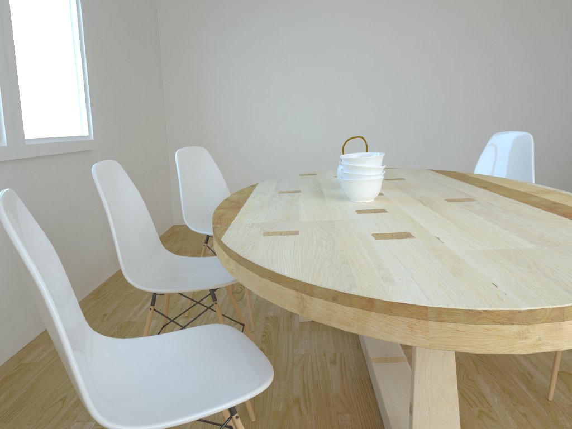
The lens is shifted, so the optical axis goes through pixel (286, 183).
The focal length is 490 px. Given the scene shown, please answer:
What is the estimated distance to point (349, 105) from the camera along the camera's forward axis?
504 centimetres

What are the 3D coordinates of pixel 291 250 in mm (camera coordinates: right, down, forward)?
(13, 145, 1068)

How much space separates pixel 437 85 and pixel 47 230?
12.7ft

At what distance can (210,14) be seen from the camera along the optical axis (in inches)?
196

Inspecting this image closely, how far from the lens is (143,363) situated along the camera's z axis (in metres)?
1.17

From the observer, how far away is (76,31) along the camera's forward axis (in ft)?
10.1

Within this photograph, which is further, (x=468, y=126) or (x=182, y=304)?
(x=468, y=126)

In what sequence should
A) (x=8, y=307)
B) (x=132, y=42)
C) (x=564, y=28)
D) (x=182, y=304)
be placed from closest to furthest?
1. (x=8, y=307)
2. (x=182, y=304)
3. (x=132, y=42)
4. (x=564, y=28)

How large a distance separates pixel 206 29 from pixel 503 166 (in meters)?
3.35

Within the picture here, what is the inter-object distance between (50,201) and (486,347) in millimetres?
2533

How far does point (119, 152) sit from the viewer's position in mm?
3760

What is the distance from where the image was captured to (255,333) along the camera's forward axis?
2400 millimetres

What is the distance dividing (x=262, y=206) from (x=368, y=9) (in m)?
3.83

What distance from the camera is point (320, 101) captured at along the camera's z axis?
5.05m

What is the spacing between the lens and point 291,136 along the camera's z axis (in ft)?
16.7

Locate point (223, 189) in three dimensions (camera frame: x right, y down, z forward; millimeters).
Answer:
(-363, 34, 2885)

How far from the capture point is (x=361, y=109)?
5046mm

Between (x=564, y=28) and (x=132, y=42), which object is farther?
(x=564, y=28)

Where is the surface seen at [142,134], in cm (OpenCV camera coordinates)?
(-125, -42, 431)

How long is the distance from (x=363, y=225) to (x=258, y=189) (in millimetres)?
898

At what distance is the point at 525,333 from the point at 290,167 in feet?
14.7

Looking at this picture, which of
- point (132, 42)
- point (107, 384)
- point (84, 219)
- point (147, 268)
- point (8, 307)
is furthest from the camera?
point (132, 42)

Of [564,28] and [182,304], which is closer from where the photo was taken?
[182,304]
